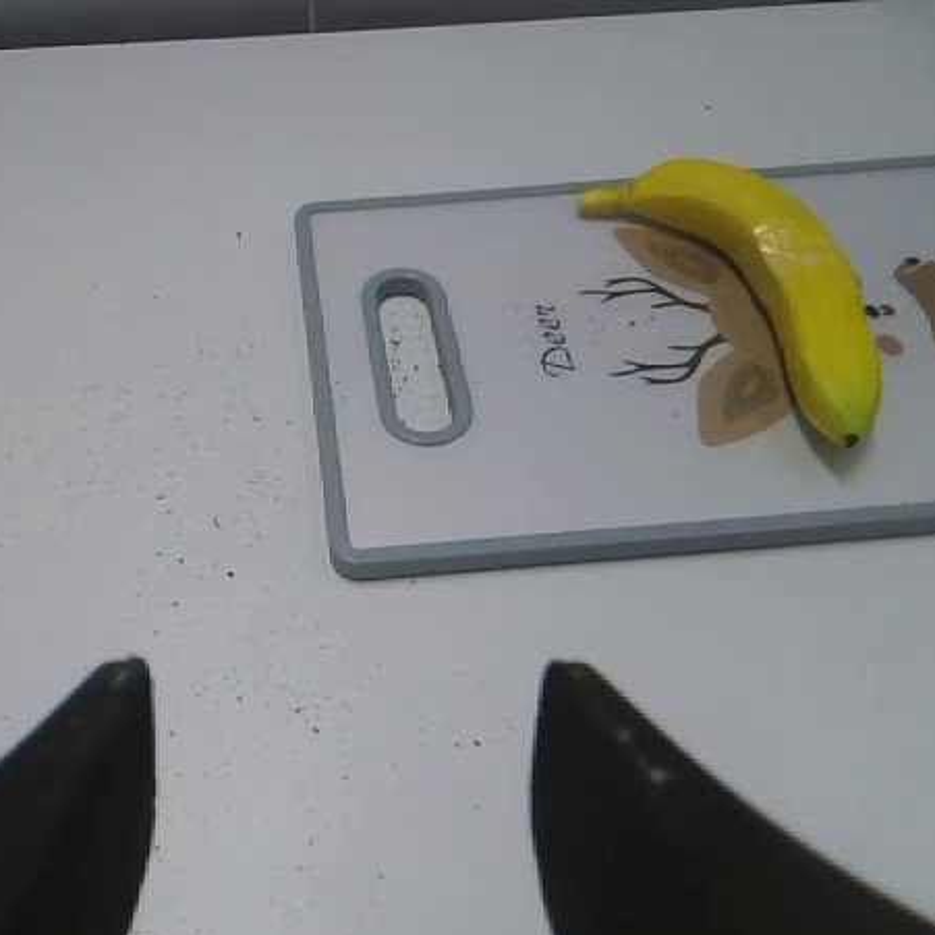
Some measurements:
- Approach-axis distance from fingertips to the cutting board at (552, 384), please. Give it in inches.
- ~12.9 in
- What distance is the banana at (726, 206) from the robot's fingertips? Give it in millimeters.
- ~416 mm
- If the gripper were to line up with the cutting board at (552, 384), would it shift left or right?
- Right
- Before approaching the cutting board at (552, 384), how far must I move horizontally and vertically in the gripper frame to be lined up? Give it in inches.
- Right: 3.7 in, down: 1.9 in
